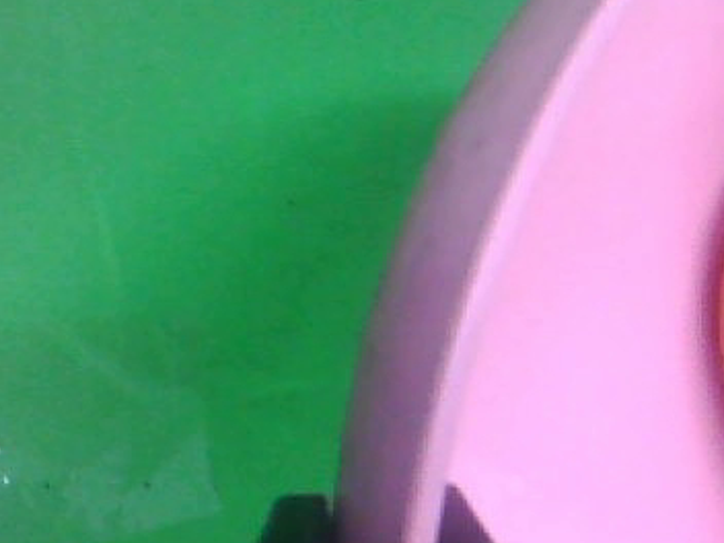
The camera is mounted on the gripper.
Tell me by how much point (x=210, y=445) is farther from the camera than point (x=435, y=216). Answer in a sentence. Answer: With point (x=435, y=216) set to zero depth, point (x=210, y=445) sits at 166 millimetres.
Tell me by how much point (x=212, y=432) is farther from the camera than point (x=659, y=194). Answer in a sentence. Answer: With point (x=659, y=194) set to zero depth, point (x=212, y=432) sits at 120 millimetres.
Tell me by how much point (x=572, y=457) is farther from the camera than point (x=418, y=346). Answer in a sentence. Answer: With point (x=418, y=346) set to zero depth, point (x=572, y=457) sits at 45 millimetres.
